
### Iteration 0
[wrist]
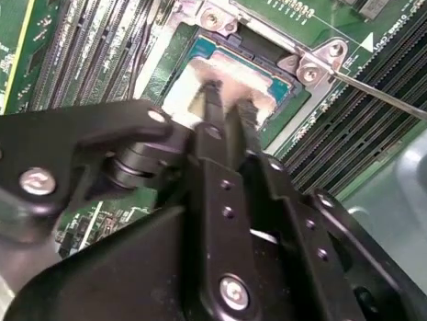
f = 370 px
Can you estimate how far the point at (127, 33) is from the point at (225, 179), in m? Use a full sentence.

The vector from the point at (225, 179) to the point at (127, 33) has a length of 0.084 metres.

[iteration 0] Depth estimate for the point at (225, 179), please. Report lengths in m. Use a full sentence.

The estimated depth of the point at (225, 179) from the camera is 0.093 metres.

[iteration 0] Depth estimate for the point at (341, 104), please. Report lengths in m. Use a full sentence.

From where the picture was taken, the point at (341, 104) is about 0.165 metres away.


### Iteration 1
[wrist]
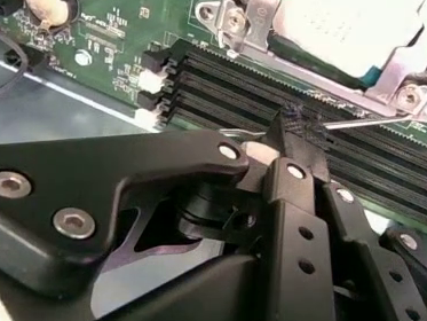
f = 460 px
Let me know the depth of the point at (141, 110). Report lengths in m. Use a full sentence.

The range from the camera to the point at (141, 110) is 0.200 metres.

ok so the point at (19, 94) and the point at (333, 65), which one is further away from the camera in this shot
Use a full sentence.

Of the point at (19, 94) and the point at (333, 65), the one with the larger depth is the point at (19, 94).

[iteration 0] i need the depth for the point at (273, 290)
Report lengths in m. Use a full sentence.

The distance from the camera to the point at (273, 290) is 0.079 metres.

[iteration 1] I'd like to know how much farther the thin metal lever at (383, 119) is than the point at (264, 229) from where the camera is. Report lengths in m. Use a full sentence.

Behind the point at (264, 229), at a greater camera distance, sits the thin metal lever at (383, 119), by 0.080 metres.

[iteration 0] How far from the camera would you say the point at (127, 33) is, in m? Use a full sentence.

Seen from the camera, the point at (127, 33) lies at a depth of 0.143 metres.

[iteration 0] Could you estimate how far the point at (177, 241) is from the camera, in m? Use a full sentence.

The point at (177, 241) lies at roughly 0.077 metres from the camera.

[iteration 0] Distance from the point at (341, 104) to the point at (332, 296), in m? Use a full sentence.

Measured point to point, the point at (332, 296) and the point at (341, 104) are 0.110 metres apart.

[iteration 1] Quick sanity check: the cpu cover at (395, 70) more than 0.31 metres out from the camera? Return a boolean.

False

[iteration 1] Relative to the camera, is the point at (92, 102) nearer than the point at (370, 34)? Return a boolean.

False

